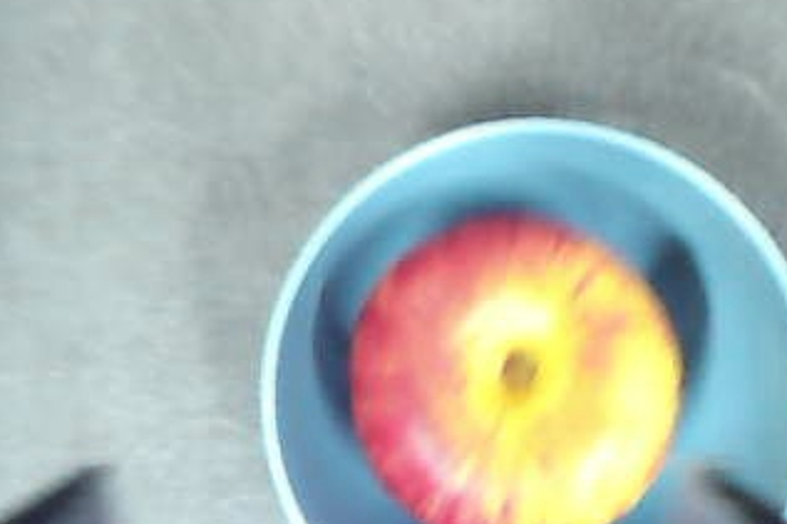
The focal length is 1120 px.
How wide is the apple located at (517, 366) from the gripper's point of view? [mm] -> 71 millimeters
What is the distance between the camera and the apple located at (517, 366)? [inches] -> 9.3 inches
